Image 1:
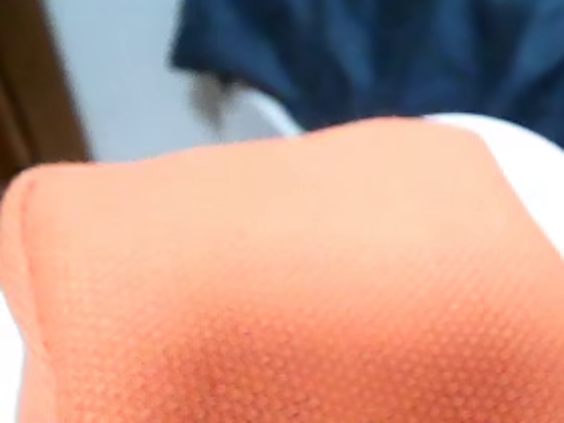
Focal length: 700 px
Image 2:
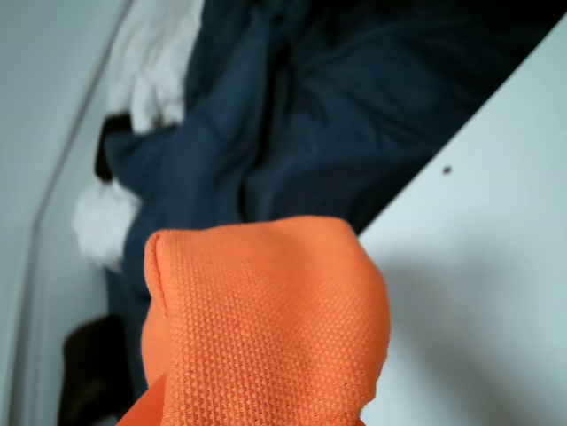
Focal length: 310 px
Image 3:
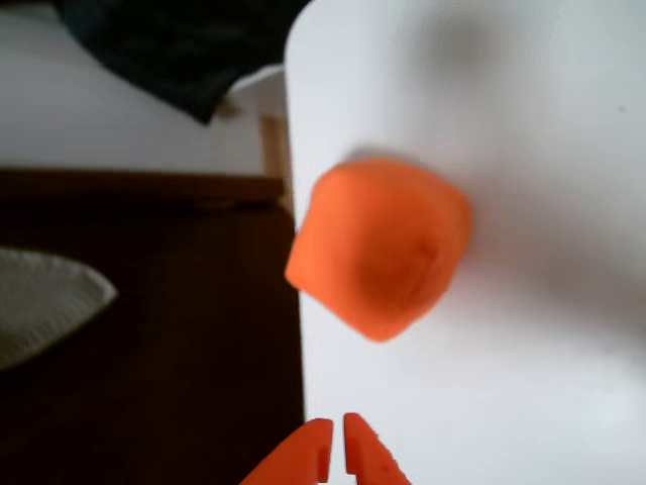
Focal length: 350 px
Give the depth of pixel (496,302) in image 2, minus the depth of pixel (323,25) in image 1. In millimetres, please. -277 mm
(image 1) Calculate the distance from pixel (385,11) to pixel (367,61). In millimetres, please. Roughly 43 mm
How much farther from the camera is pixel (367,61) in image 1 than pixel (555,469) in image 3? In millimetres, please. 316 mm
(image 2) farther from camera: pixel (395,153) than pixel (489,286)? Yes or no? Yes
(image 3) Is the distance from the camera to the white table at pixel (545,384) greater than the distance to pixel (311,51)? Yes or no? No
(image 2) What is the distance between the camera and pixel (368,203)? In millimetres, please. Roughly 399 mm
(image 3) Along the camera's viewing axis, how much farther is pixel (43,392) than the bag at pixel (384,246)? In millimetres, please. Roughly 266 mm
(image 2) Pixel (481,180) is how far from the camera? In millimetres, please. Roughly 273 mm
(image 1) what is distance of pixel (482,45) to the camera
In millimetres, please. Roughly 393 mm
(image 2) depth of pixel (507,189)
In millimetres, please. Roughly 257 mm
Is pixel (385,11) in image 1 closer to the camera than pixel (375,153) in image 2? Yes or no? No
